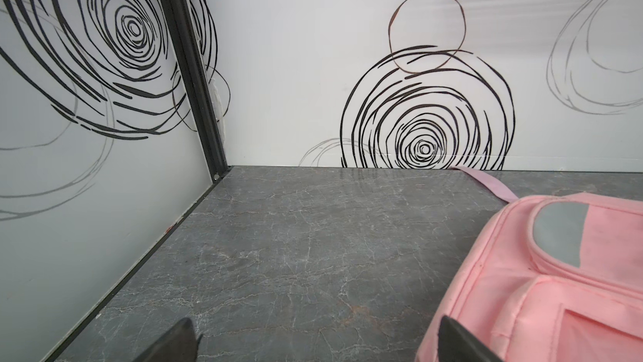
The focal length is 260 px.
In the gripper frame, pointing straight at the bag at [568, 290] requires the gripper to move down.
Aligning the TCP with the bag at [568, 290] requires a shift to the right.
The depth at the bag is 0.158 m.
